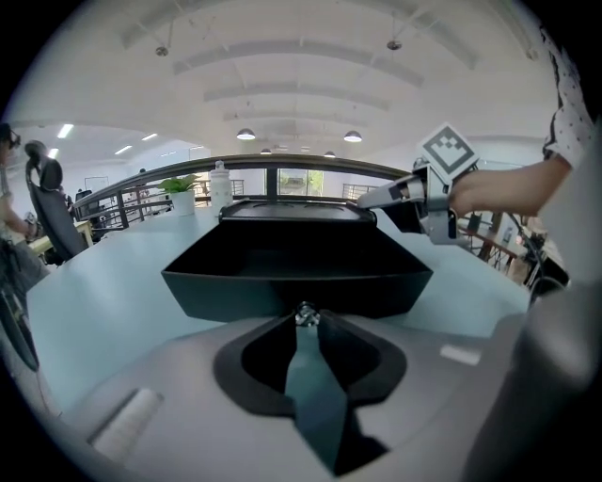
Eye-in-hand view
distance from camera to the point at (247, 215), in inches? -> 8.1 inches.
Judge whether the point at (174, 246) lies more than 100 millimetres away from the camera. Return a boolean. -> True
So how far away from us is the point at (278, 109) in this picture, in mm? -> 3575 millimetres.
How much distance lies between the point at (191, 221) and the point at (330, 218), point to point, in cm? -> 47.0 centimetres.
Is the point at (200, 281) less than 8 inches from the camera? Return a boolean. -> True
